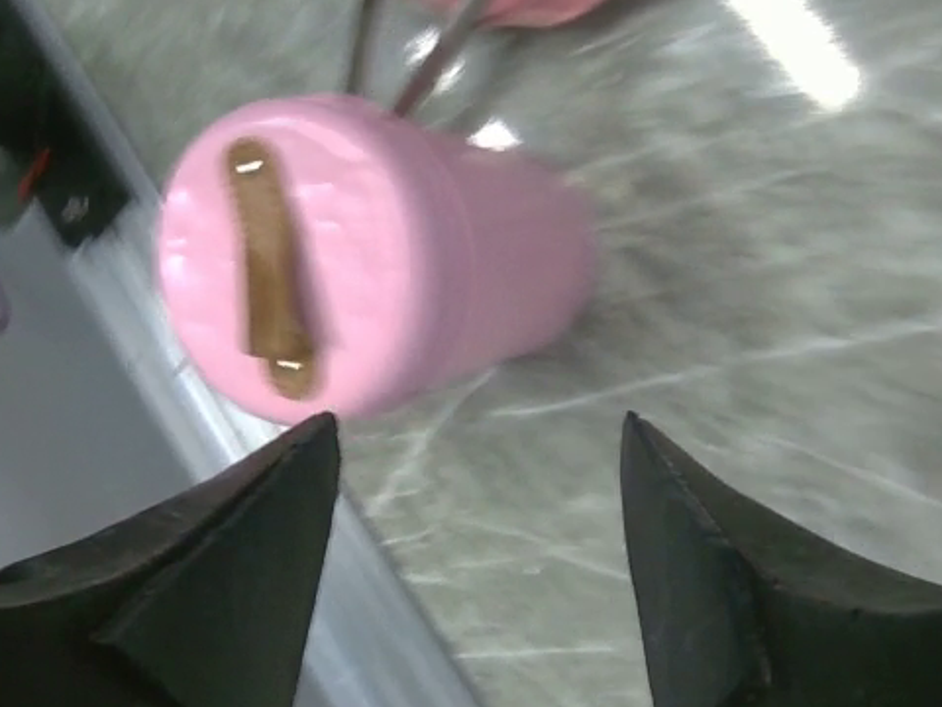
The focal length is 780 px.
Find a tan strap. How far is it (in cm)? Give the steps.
Position in the image: (277, 336)
Endpoints: (245, 141), (286, 395)
Size in pixels = √((286 − 245)² + (395 − 141)²) = 257 px
Real size ≈ 7.9 cm
Distance from the camera = focal length × real size / size in pixels = 780 × 7.9 / 257 = 24.0 cm
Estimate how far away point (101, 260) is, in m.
0.506
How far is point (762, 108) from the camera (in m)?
0.329
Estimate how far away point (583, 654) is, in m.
0.395
